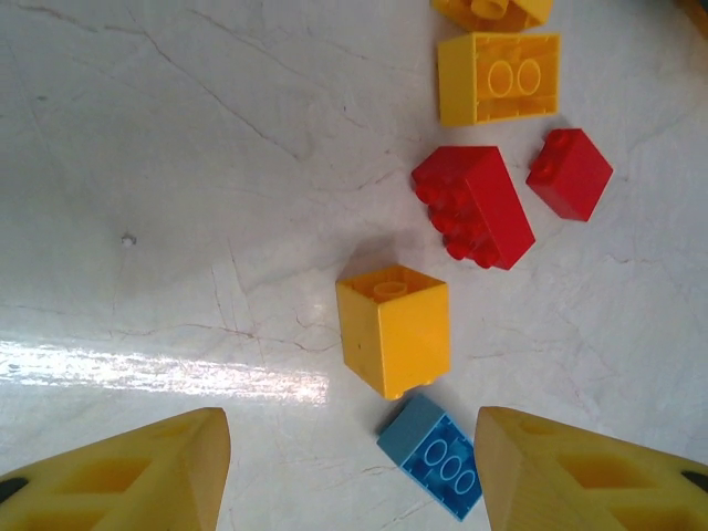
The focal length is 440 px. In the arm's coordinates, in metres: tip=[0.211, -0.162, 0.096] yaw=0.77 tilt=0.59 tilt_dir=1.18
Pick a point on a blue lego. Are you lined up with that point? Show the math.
Blue lego: pixel (424, 441)
Where the gripper would land: (236, 321)
Offset right in the image ≈ 0.075 m
Offset up in the image ≈ -0.065 m
Image right, in the arm's axes = (cos(yaw), sin(yaw)) = (cos(0.77), sin(0.77)) = (0.718, 0.696)
Image up, in the arm's axes = (-sin(yaw), cos(yaw)) = (-0.696, 0.718)
Move = offset right × image right + offset up × image up = 0.075 × (0.718, 0.696) + (-0.065) × (-0.696, 0.718) = (0.099, 0.006) m
Target = tip + move = (0.211, -0.162) + (0.099, 0.006) = (0.310, -0.156) m
Distance to move = √(0.099² + 0.006²) = 0.099 m
Lined up (within 0.02 m)? 0.099 ≥ 0.02, so no
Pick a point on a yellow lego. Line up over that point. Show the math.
Yellow lego: pixel (394, 314)
Where the gripper would land: (236, 321)
Offset right in the image ≈ 0.046 m
Offset up in the image ≈ 0.004 m
Image right, in the arm's axes = (cos(yaw), sin(yaw)) = (cos(0.77), sin(0.77)) = (0.718, 0.696)
Image up, in the arm's axes = (-sin(yaw), cos(yaw)) = (-0.696, 0.718)
Move = offset right × image right + offset up × image up = 0.046 × (0.718, 0.696) + 0.004 × (-0.696, 0.718) = (0.030, 0.035) m
Target = tip + move = (0.211, -0.162) + (0.030, 0.035) = (0.241, -0.127) m
Distance to move = √(0.030² + 0.035²) = 0.046 m
Lined up to begin with (within 0.02 m)? 0.046 ≥ 0.02, so no
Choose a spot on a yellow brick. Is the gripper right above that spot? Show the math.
Yellow brick: pixel (478, 16)
Where the gripper would land: (236, 321)
Offset right in the image ≈ 0.097 m
Offset up in the image ≈ 0.112 m
Image right, in the arm's axes = (cos(yaw), sin(yaw)) = (cos(0.77), sin(0.77)) = (0.718, 0.696)
Image up, in the arm's axes = (-sin(yaw), cos(yaw)) = (-0.696, 0.718)
Move = offset right × image right + offset up × image up = 0.097 × (0.718, 0.696) + 0.112 × (-0.696, 0.718) = (-0.008, 0.148) m
Target = tip + move = (0.211, -0.162) + (-0.008, 0.148) = (0.203, -0.014) m
Distance to move = √((-0.008)² + 0.148²) = 0.148 m
Lined up (within 0.02 m)? 0.148 ≥ 0.02, so no
